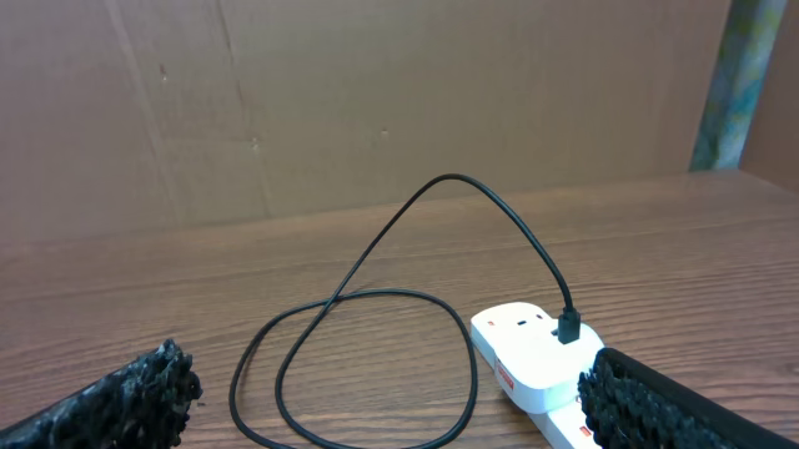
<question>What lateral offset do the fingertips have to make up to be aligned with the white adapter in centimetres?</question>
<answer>right by 9.4 cm</answer>
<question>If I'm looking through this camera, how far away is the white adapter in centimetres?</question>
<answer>27.0 cm</answer>
